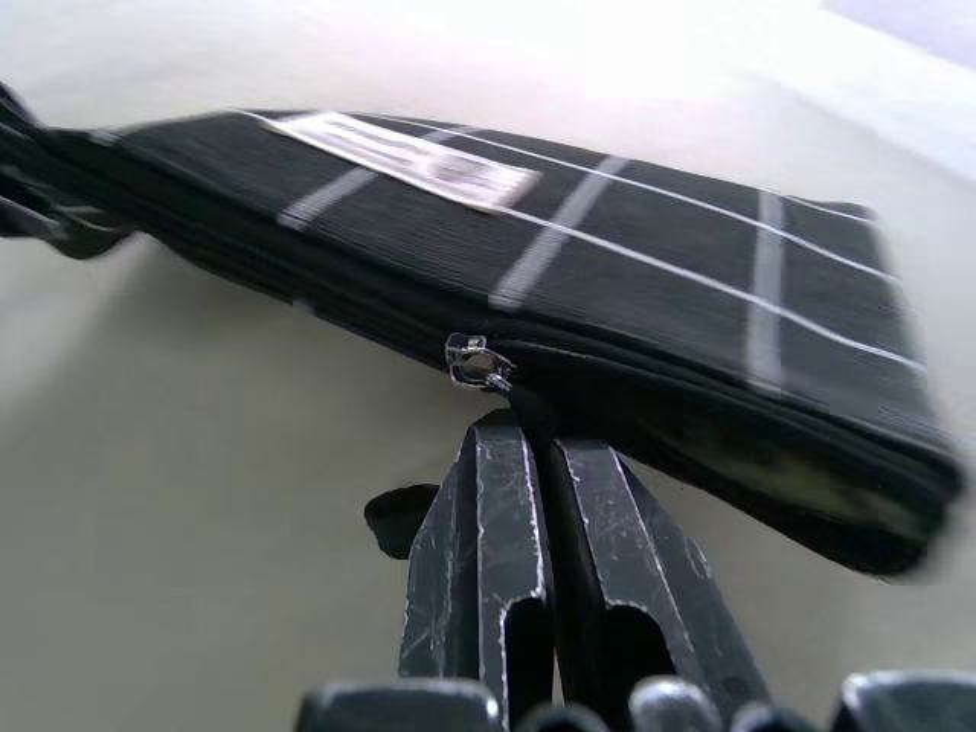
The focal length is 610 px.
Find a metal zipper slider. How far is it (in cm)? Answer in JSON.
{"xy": [476, 366], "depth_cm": 10.1}
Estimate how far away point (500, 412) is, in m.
0.098
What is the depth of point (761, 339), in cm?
9.8
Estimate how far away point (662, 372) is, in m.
0.087
